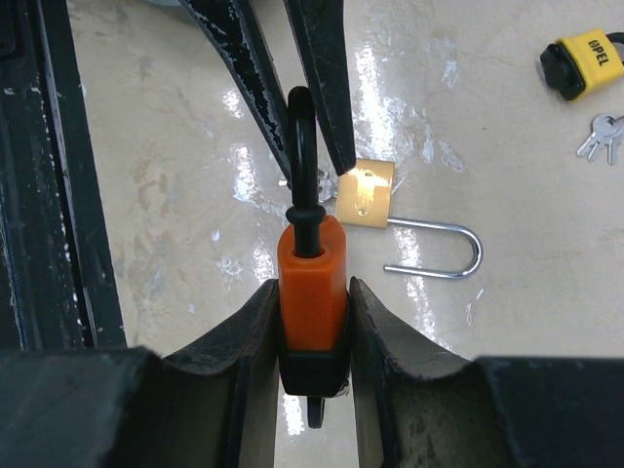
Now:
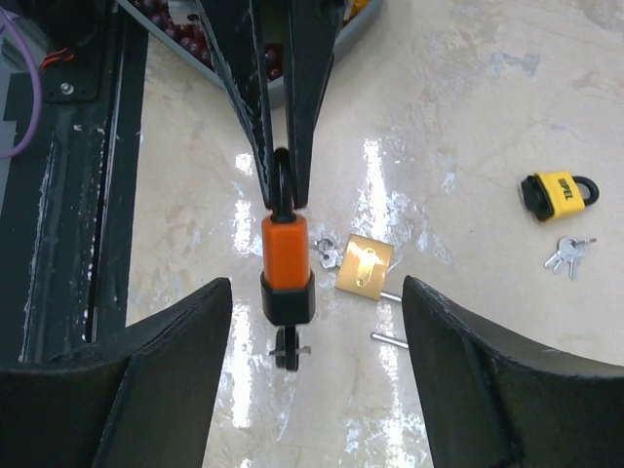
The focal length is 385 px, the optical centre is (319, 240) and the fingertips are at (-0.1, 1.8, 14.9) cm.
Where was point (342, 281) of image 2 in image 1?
[341, 213]
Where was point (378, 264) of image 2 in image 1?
[380, 187]
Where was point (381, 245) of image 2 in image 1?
[380, 164]
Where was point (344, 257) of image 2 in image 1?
[340, 185]
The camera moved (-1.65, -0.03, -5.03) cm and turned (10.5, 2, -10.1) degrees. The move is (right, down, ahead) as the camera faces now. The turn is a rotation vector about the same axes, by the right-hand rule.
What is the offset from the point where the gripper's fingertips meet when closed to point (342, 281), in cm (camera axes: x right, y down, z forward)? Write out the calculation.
Same point in image 1: (341, 213)
Lens distortion: small
With the camera's turn undone = (341, 213) rotated by (-10.5, -2, 10.1) degrees = (326, 287)
Disparity in x = 326 - 342 = -16 px
Pixels from centre = 326 - 319 = 7 px
Depth = (focal length * move right - pixels from centre * move ahead) / disparity = (385 * (-1.65) - 7 * (-5.03)) / (-16) = (-635.25 - (-35.21)) / (-16) = -600.04 / (-16) = 37.5 cm
Right of the camera = (x - centre x) * depth / focal length = (342 - 319) * 37.5 / 385 = 2.2 cm
Down from the camera = (y - centre y) * depth / focal length = (281 - 240) * 37.5 / 385 = 4.0 cm
From the fingertips = (right, down, depth) - fingertips = (2.2, 4.0, 37.5) - (-0.1, 1.8, 14.9) = (2.3, 2.2, 22.6) cm
Would closing now pinch that exact spot? no
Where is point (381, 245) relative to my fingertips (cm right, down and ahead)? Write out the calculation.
Same point in image 1: (380, 164)
Lens distortion: small
With the camera's turn undone = (380, 164) rotated by (-10.5, -2, 10.1) degrees = (371, 246)
Disparity in x = 371 - 381 = -10 px
Pixels from centre = 371 - 319 = 52 px
Depth = (focal length * move right - pixels from centre * move ahead) / disparity = (385 * (-1.65) - 52 * (-5.03)) / (-10) = (-635.25 - (-261.56)) / (-10) = -373.69 / (-10) = 37.4 cm
Right of the camera = (x - centre x) * depth / focal length = (381 - 319) * 37.4 / 385 = 6.0 cm
Down from the camera = (y - centre y) * depth / focal length = (245 - 240) * 37.4 / 385 = 0.5 cm
From the fingertips = (right, down, depth) - fingertips = (6.0, 0.5, 37.4) - (-0.1, 1.8, 14.9) = (6.1, -1.3, 22.5) cm
Would closing now pinch that exact spot? no
